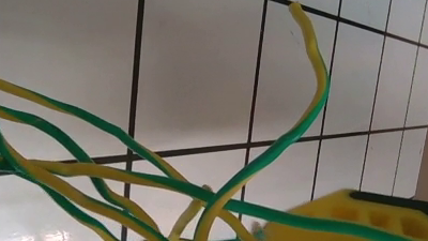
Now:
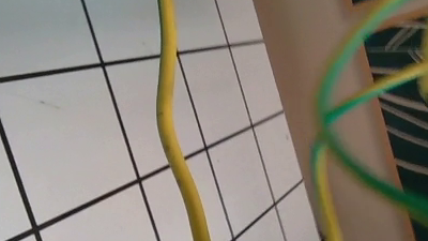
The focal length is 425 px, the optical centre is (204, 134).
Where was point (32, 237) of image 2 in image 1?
[244, 151]
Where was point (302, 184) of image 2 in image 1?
hidden
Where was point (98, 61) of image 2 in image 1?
[336, 14]
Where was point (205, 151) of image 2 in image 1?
[367, 135]
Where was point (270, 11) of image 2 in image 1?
out of view
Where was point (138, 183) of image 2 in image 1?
[319, 140]
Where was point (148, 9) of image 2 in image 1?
out of view
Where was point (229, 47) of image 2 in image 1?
[418, 46]
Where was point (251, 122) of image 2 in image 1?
[404, 125]
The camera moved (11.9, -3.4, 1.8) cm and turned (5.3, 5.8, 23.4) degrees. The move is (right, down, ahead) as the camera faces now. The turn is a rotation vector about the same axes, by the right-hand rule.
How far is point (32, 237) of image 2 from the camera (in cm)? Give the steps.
Match in image 1: (244, 151)
Lens distortion: small
Without the rotation = (244, 151) rotated by (-5.3, -5.8, -23.4) degrees = (214, 181)
Shift in x = 214 - 32 = 182 px
Pixels from centre = 214 - 204 = 10 px
Depth = (focal length × move right - pixels from centre × move ahead) / shift = (425 × 11.9 - 10 × 1.8) / 182 = (5057.5 - 18) / 182 = 5039.5 / 182 = 27.7 cm
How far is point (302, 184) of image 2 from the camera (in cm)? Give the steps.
Match in image 1: hidden, so can't triangulate
Estimated depth ≈ 59.1 cm
